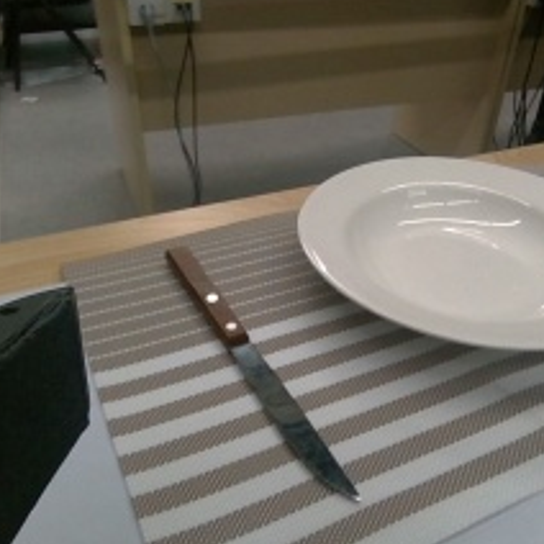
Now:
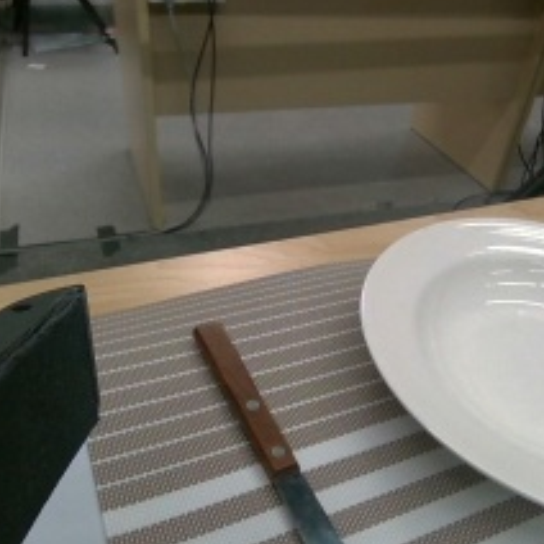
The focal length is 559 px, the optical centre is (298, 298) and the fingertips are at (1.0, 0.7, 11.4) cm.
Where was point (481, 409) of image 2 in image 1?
[400, 292]
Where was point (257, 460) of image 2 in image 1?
[216, 337]
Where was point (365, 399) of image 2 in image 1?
[308, 295]
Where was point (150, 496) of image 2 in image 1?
[130, 363]
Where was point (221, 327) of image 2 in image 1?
[188, 250]
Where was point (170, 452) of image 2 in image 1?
[146, 336]
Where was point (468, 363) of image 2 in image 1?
[393, 265]
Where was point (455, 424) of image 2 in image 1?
[381, 300]
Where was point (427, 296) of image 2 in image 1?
[356, 216]
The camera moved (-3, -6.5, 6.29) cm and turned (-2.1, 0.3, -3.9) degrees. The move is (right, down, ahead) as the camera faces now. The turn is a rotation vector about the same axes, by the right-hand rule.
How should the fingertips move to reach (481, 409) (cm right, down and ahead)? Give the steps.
Same point in image 1: (400, 292)
Lens distortion: small
Corrected for the turn = (400, 292) rotated by (2.1, -0.3, 3.9) degrees = (398, 278)
Disparity in y = 278 − 409 = -131 px
Pixels from centre = 278 − 298 = -20 px
Depth = (focal length × move down − pixels from centre × move ahead) ÷ disparity = (559 × (-6.5) − (-20) × 6.29) ÷ (-131) = (-3633.5 − (-125.8)) ÷ (-131) = -3507.7 ÷ (-131) = 26.8 cm
Right of the camera = (x − centre x) × depth ÷ focal length = (481 − 298) × 26.8 ÷ 559 = 8.8 cm
Down from the camera = (y − centre y) × depth ÷ focal length = (409 − 298) × 26.8 ÷ 559 = 5.3 cm
Offset = (right, down, depth) − fingertips = (8.8, 5.3, 26.8) − (1.0, 0.7, 11.4) = (7.8, 4.6, 15.4) cm
Would the fingertips close on that exact spot? no
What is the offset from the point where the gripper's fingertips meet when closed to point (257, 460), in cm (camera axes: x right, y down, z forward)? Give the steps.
Same point in image 1: (216, 337)
Lens distortion: small
Corrected for the turn = (216, 337) rotated by (2.1, -0.3, 3.9) degrees = (211, 311)
Disparity in y = 311 − 460 = -149 px
Pixels from centre = 311 − 298 = 13 px
Depth = (focal length × move down − pixels from centre × move ahead) ÷ disparity = (559 × (-6.5) − 13 × 6.29) ÷ (-149) = (-3633.5 − 81.77) ÷ (-149) = -3715.27 ÷ (-149) = 24.9 cm
Right of the camera = (x − centre x) × depth ÷ focal length = (257 − 298) × 24.9 ÷ 559 = -1.8 cm
Down from the camera = (y − centre y) × depth ÷ focal length = (460 − 298) × 24.9 ÷ 559 = 7.2 cm
Offset = (right, down, depth) − fingertips = (-1.8, 7.2, 24.9) − (1.0, 0.7, 11.4) = (-2.8, 6.5, 13.5) cm
Would the fingertips close on that exact spot? no
